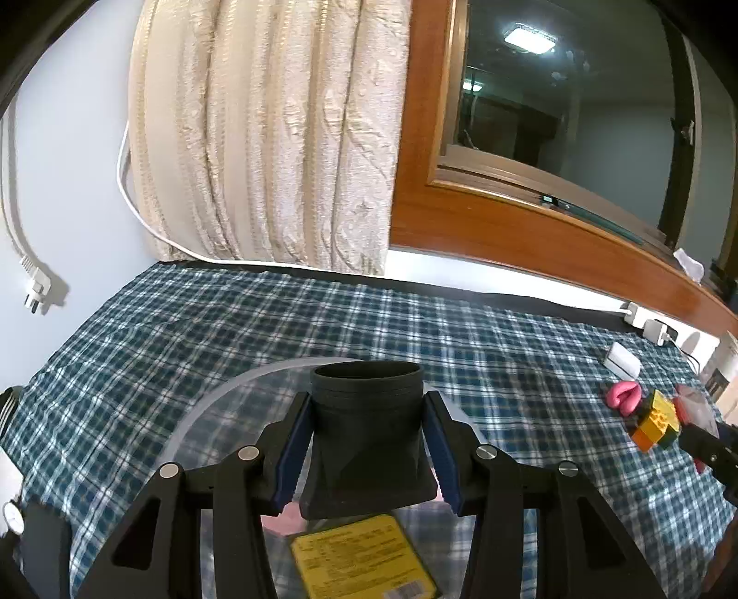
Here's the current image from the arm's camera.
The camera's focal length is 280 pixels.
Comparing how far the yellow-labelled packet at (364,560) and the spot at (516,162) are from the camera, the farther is the spot at (516,162).
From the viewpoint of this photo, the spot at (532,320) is 39.3 cm away.
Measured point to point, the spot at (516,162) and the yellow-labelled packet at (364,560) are 60.4 cm apart.
